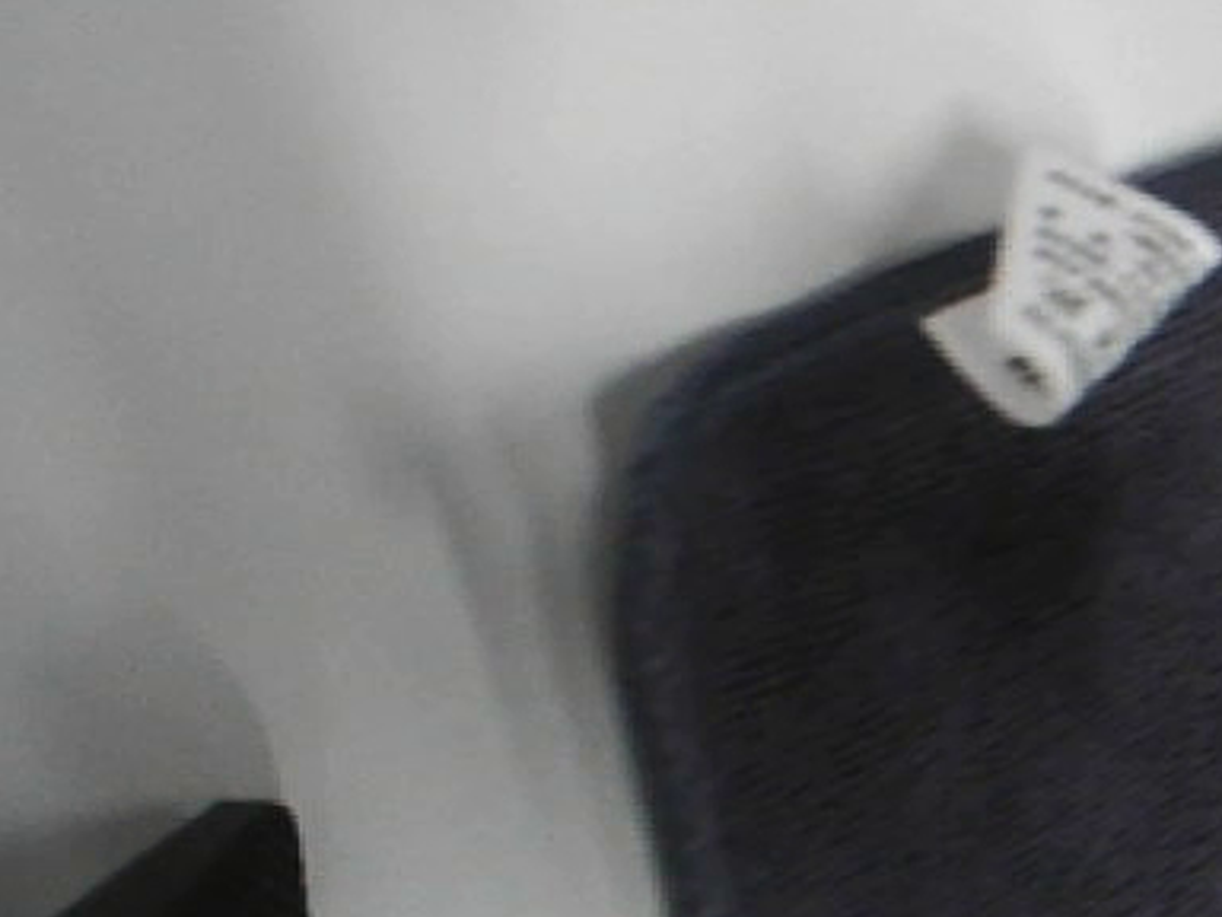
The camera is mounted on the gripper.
Query: How about the tag, does it exceed 0.03 metres across? (yes/no)
Result: no
Query: Roughly how long would you say the tag is? Reply in plain English.
Result: About 0.023 metres.
